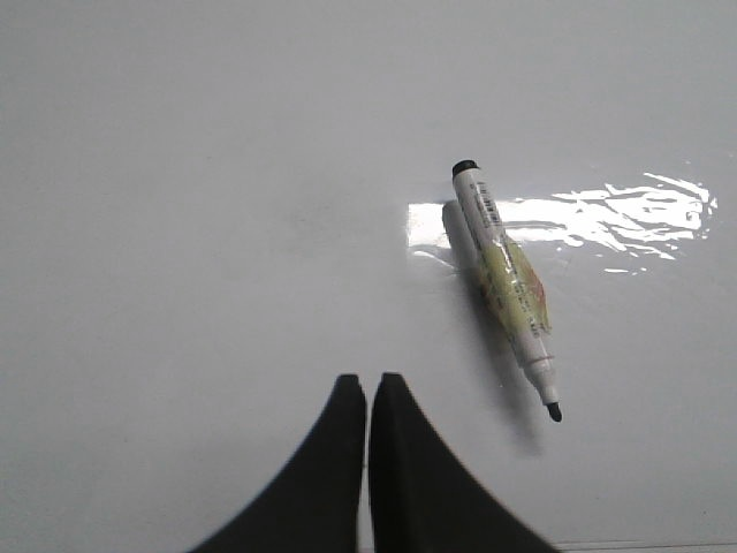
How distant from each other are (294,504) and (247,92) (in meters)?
0.305

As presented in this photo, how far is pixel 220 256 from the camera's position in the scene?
0.969 ft

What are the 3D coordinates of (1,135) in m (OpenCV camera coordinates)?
(-0.208, -0.067, 0.324)

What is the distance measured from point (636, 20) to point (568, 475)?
0.285 metres

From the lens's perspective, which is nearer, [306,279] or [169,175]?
[306,279]

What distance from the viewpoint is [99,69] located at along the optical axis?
1.133 ft

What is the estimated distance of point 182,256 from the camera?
0.968 feet

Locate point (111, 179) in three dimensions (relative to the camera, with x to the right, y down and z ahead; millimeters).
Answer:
(-141, -41, 313)

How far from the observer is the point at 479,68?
0.351m

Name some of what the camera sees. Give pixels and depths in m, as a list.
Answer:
- white marker (507,289): 0.262 m
- board (174,230): 0.301 m

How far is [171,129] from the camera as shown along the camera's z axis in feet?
1.077

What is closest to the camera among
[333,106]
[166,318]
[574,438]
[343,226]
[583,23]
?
[574,438]

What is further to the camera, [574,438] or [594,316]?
[594,316]

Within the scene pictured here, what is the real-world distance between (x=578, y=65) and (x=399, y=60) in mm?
110

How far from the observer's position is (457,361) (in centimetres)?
27.4

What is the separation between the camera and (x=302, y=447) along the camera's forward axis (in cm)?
8.4

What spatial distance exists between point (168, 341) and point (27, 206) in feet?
0.369

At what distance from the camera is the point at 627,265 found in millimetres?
296
